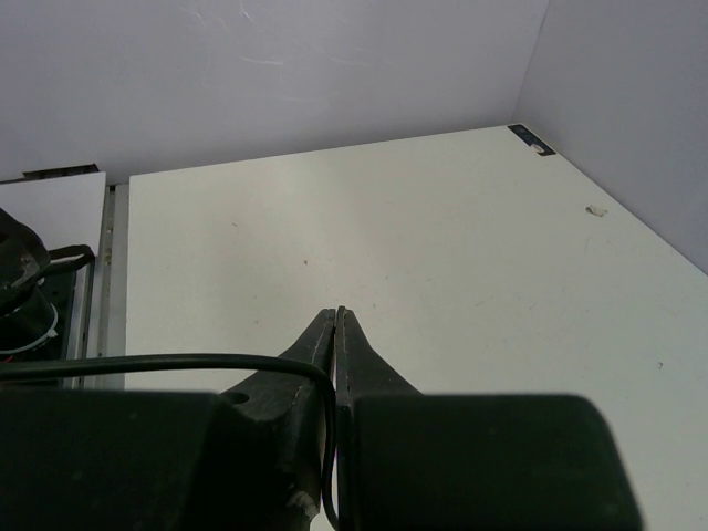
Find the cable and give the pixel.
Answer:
(166, 360)

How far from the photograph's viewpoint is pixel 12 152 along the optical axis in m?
0.600

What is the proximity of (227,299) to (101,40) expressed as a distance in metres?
0.373

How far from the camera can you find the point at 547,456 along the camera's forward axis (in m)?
0.031

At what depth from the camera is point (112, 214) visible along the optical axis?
0.602 m

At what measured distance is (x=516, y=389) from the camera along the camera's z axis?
0.428 m

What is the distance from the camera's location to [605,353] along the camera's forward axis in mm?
463

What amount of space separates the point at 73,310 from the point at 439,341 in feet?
1.320

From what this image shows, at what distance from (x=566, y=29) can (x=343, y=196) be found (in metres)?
0.454

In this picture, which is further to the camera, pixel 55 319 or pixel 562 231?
pixel 562 231

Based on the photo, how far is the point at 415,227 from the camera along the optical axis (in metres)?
0.595

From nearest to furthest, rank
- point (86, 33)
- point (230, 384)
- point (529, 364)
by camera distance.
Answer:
point (230, 384)
point (529, 364)
point (86, 33)

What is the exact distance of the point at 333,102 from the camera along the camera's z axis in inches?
27.70

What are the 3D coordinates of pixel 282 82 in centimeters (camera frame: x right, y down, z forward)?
(-10.9, -28.8, 65.4)

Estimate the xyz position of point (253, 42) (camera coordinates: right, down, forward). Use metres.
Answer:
(-0.141, -0.322, 0.603)

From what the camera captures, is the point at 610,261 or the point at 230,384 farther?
the point at 610,261

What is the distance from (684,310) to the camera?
1.679 feet

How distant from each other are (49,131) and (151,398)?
0.725 metres
